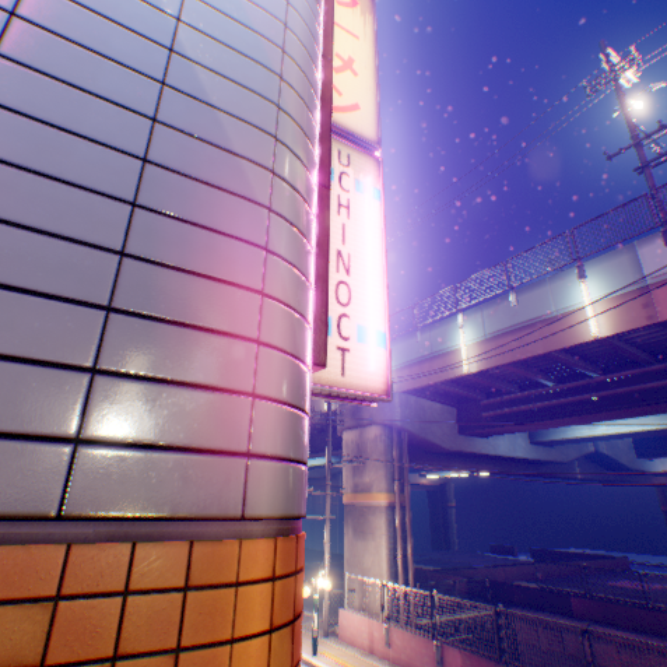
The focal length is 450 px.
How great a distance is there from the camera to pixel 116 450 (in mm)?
1820

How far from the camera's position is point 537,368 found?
17391 mm

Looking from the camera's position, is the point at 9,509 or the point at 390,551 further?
the point at 390,551

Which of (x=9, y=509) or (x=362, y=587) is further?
(x=362, y=587)

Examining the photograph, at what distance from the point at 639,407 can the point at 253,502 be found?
57.9 feet

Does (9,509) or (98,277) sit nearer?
(9,509)

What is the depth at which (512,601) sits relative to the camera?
23686mm

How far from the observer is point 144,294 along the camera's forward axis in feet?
6.71

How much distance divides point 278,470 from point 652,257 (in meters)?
14.3

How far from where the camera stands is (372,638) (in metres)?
16.2

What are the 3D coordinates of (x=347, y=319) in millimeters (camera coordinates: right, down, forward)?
(147, -174, 4952)

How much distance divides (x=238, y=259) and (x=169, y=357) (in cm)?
65

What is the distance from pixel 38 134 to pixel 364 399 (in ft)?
12.6

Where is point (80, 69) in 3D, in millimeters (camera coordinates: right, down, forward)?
(-1296, -1354, 2158)

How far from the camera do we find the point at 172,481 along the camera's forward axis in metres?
1.91

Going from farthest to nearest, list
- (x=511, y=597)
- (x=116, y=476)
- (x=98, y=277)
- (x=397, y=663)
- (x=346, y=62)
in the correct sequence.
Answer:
(x=511, y=597) > (x=397, y=663) > (x=346, y=62) > (x=98, y=277) > (x=116, y=476)

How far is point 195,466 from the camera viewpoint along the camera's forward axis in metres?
1.97

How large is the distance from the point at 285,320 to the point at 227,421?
682 mm

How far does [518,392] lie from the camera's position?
19225 mm

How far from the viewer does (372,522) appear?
19584 millimetres

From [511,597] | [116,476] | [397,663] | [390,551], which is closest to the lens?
[116,476]

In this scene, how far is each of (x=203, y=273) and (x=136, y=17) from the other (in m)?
1.61

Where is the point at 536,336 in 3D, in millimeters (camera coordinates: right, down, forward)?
(6889, 29, 15445)
